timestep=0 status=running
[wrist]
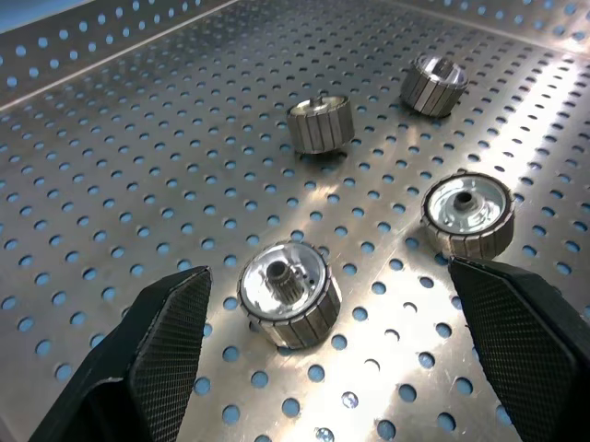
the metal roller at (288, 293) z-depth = 13.3 centimetres
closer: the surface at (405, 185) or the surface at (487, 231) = The surface at (487, 231)
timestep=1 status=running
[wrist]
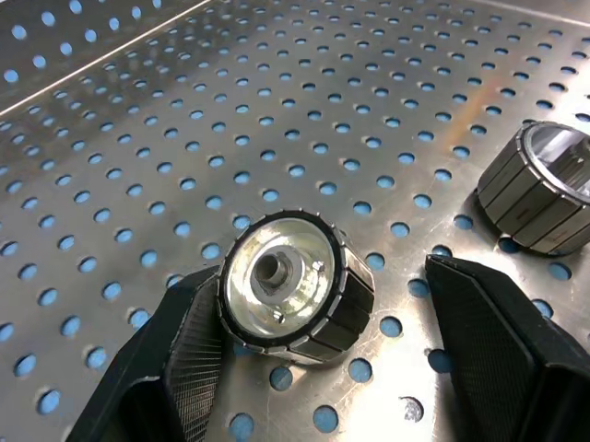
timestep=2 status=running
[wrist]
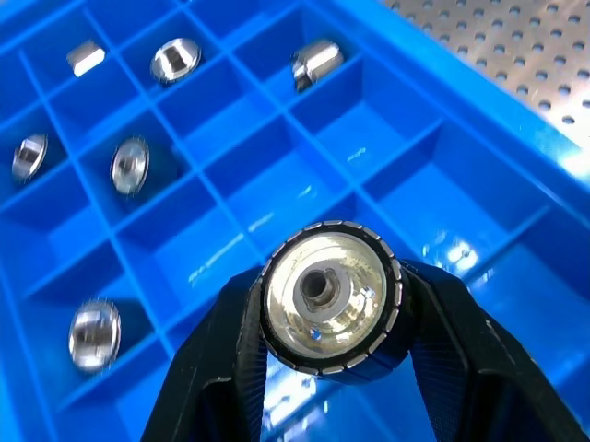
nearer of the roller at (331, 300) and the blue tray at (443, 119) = The roller
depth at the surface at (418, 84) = 15.4 centimetres
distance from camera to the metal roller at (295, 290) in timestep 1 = 8.4 centimetres
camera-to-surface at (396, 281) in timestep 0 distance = 16.0 centimetres
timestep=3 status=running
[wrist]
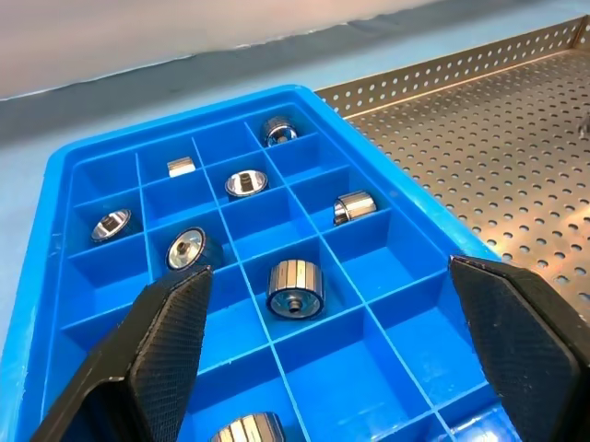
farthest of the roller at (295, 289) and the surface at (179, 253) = The surface at (179, 253)
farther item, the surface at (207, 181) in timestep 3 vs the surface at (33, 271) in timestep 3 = The surface at (207, 181) in timestep 3
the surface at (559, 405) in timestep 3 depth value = 6.1 centimetres
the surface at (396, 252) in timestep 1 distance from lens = 11.5 centimetres
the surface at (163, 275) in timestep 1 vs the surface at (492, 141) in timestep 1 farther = The surface at (492, 141) in timestep 1
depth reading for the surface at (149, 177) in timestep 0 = 19.9 centimetres
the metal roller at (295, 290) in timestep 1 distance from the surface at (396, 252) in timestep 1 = 4.5 centimetres
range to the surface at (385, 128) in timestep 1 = 14.9 centimetres
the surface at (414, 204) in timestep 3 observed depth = 20.1 centimetres
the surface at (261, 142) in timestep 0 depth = 21.5 centimetres
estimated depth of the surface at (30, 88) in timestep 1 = 17.4 centimetres
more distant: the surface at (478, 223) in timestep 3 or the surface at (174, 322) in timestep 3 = The surface at (478, 223) in timestep 3
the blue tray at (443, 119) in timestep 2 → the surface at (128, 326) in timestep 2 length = 16.8 centimetres
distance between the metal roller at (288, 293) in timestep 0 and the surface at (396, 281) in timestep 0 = 5.5 centimetres
